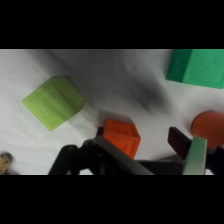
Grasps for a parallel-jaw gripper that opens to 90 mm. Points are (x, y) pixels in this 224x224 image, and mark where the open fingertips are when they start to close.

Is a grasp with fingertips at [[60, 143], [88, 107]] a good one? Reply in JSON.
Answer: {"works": false, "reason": "slips"}

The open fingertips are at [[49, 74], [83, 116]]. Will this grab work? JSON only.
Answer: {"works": true}

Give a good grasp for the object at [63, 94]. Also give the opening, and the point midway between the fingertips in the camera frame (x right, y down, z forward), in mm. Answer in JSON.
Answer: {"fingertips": [[33, 85], [84, 118]], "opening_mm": 89, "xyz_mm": [-82, -17, 188]}

